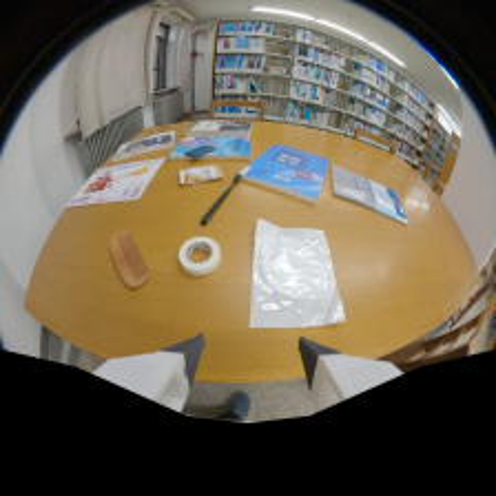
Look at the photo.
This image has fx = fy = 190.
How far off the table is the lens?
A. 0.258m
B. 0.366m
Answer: A
